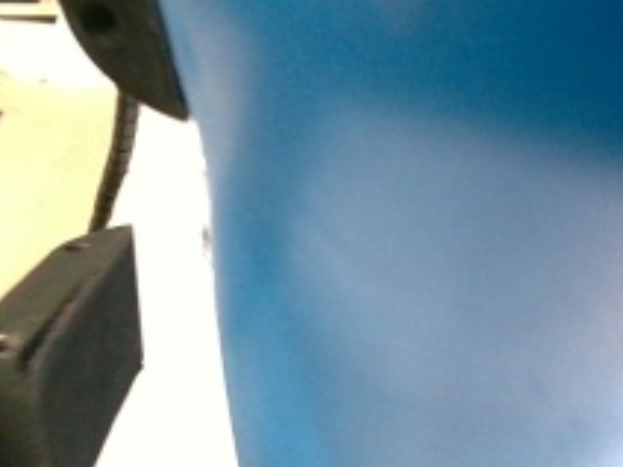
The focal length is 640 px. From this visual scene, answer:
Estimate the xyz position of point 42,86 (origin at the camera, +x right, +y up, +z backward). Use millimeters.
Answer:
(-723, 395, -1704)

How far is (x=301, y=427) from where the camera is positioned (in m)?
0.086

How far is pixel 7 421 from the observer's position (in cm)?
7.5

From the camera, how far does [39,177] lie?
55.37 inches

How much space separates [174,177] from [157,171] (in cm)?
1.2

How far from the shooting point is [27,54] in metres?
1.742

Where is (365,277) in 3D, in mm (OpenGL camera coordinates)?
(6, -5, -68)

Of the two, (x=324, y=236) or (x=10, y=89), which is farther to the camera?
(x=10, y=89)

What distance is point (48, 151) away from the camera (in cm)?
148.1

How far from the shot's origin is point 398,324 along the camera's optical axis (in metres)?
0.070

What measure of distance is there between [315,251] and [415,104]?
0.82 inches

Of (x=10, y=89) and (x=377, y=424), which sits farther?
(x=10, y=89)

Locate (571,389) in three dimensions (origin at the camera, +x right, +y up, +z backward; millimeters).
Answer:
(29, -18, -72)

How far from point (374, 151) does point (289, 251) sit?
0.68 inches

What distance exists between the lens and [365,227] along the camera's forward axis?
65mm

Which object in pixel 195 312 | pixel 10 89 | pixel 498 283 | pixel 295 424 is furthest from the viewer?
pixel 10 89

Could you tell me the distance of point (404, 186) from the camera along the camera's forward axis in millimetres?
61

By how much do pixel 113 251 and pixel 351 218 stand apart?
53 millimetres

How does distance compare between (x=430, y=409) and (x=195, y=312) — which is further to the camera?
(x=195, y=312)

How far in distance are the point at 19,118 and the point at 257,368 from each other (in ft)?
5.538

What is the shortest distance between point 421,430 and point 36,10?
6.911 feet

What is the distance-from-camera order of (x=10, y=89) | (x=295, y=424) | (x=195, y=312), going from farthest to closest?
1. (x=10, y=89)
2. (x=195, y=312)
3. (x=295, y=424)

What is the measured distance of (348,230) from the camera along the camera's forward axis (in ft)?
0.216
